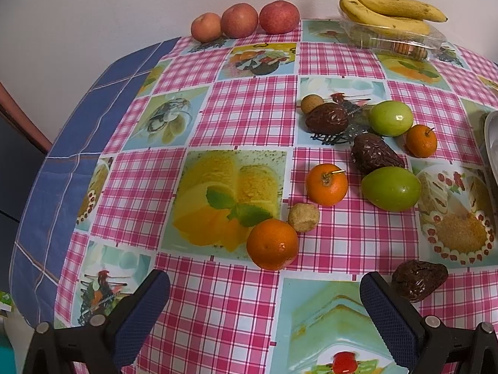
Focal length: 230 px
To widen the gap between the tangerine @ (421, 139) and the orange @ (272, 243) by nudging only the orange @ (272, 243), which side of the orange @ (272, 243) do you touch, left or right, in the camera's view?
Right
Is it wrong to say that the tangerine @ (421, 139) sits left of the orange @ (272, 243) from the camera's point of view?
Yes
